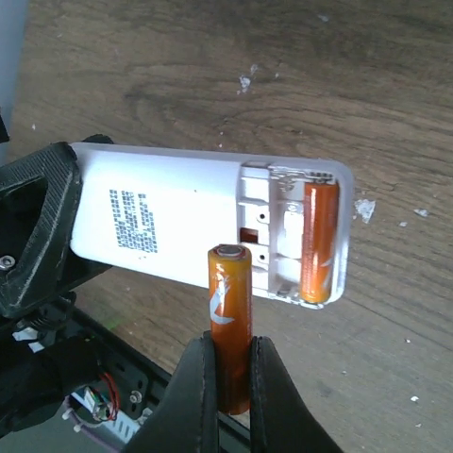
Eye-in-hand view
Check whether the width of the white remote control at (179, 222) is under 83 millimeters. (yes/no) yes
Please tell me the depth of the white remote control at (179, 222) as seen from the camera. From the lens, the white remote control at (179, 222) is about 139 millimeters away.
